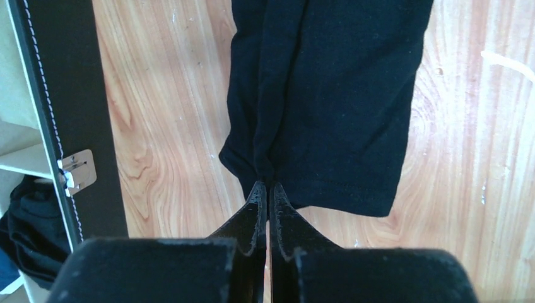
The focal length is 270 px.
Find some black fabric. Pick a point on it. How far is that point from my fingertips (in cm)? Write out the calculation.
Where the fingertips would meet: pixel (269, 186), depth ≈ 14.9 cm
Black fabric: pixel (325, 57), depth ≈ 15.3 cm
Forward = object depth − fingertip depth = 15.3 − 14.9 = 0.4 cm
Right of the fingertips ≈ 3.1 cm
Down from the fingertips ≈ -7.2 cm
Total distance = √(forward² + right² + down²) = √(0.4² + 3.1² + (-7.2)²) = 7.8 cm
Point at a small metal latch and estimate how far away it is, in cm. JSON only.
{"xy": [77, 165], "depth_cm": 18.2}
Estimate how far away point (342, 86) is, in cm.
15.6
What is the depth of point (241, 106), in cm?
17.4
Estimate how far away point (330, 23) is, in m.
0.148
